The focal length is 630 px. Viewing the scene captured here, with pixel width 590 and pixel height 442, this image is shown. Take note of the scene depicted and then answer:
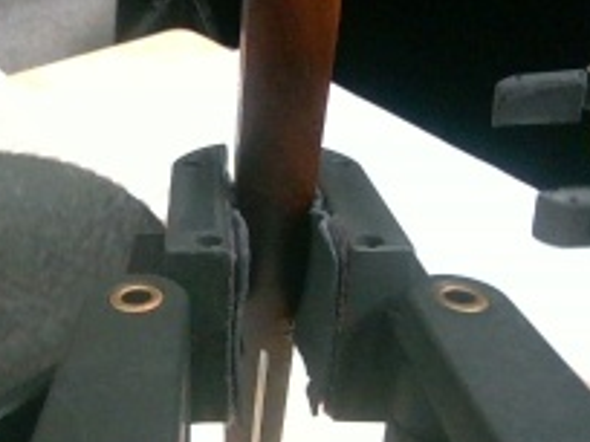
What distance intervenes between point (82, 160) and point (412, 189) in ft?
0.85

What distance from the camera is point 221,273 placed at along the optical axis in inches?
3.08

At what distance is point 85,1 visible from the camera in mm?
2126

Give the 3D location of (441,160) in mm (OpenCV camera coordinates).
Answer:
(125, -54, 568)

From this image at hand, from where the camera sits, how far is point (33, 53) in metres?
1.76

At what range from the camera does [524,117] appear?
33.0 cm

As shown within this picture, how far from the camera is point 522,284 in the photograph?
459 mm

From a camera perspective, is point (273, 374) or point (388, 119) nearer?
point (273, 374)

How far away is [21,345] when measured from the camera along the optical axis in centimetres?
29.6

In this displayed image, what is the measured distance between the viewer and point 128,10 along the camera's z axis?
1.58m

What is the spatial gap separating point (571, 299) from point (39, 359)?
35.1cm

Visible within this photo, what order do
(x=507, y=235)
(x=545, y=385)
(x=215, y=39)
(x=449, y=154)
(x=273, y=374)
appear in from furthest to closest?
1. (x=215, y=39)
2. (x=449, y=154)
3. (x=507, y=235)
4. (x=273, y=374)
5. (x=545, y=385)

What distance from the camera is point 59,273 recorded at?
33.7cm

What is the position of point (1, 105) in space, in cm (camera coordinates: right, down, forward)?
(-23.7, -9.3, 47.5)

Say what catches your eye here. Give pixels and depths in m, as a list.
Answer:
- handle (287,50): 0.080 m

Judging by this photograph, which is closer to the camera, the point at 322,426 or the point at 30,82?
the point at 322,426

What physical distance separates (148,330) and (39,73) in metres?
0.55

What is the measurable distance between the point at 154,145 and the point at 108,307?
414mm
